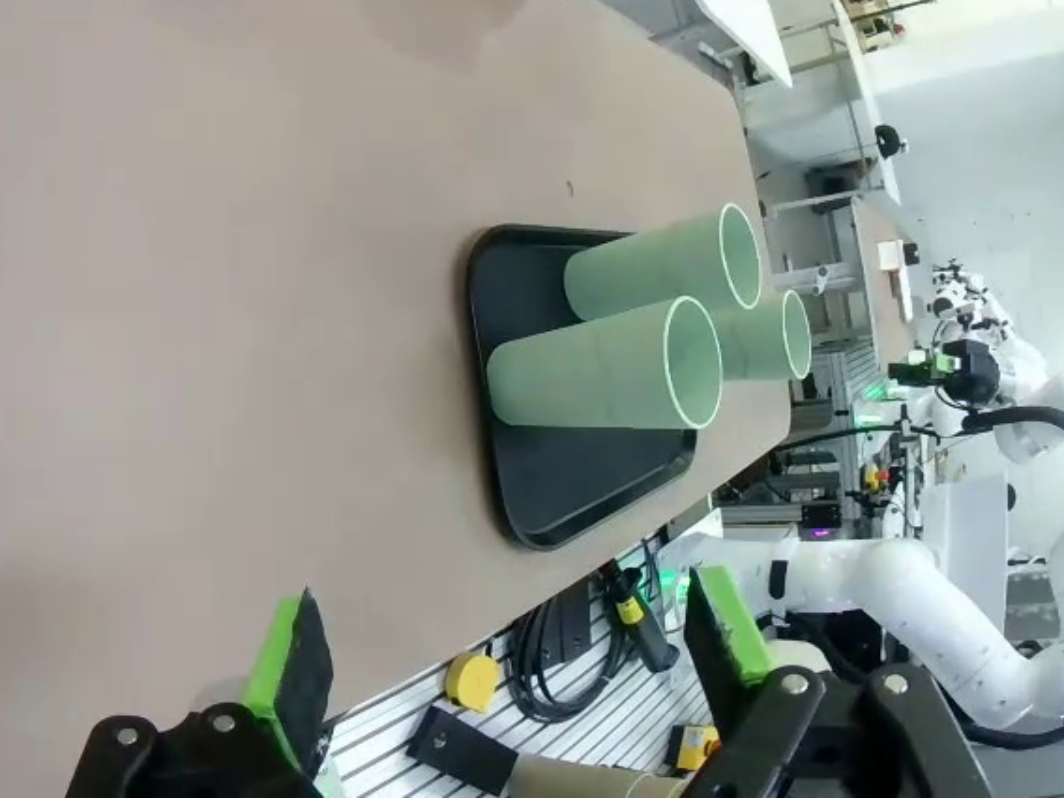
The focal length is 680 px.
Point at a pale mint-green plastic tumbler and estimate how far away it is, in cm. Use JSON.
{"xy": [639, 368], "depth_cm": 40.9}
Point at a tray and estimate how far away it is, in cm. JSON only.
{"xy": [561, 480], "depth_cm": 56.7}
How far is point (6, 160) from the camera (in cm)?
26.3
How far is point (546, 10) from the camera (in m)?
0.65
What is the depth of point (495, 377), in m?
0.50
